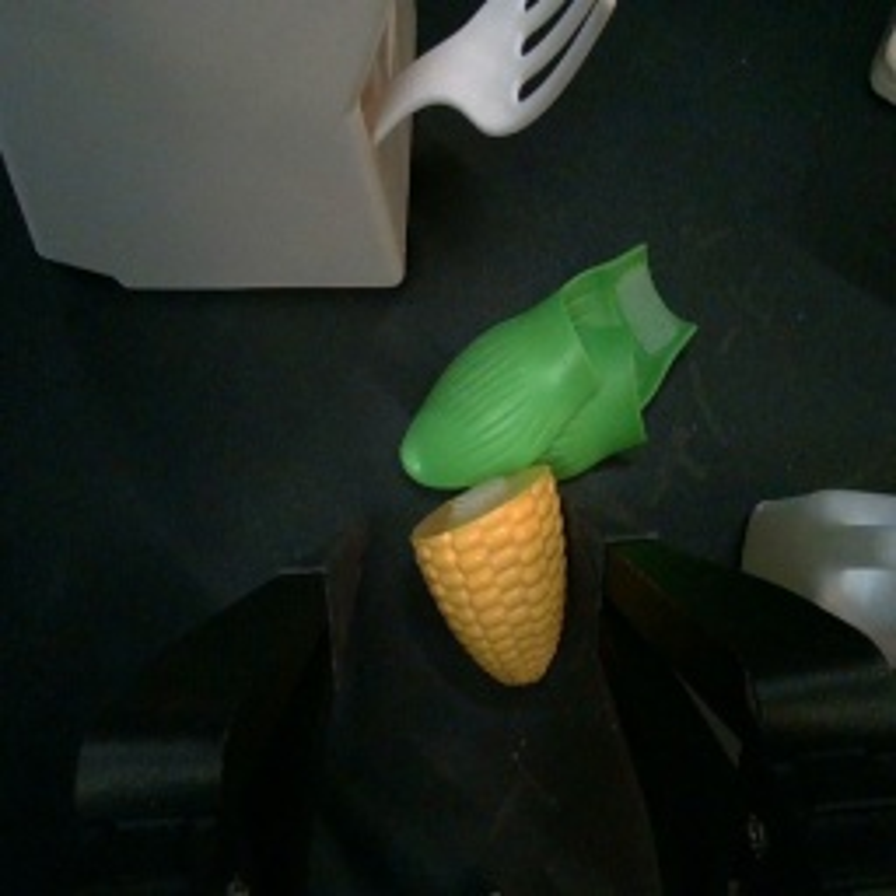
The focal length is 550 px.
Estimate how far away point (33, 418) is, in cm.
17.5
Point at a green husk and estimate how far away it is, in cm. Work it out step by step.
Location: (512, 390)
Edge pixels: (415, 476), (675, 318)
Size in the image = sqrt((675 - 415)^2 + (476 - 318)^2) = 304 px
True size: about 8.2 cm
Depth = focal length * true size / size in the image = 550 * 8.2 / 304 = 14.8 cm
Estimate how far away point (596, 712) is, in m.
0.15
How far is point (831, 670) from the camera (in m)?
0.07
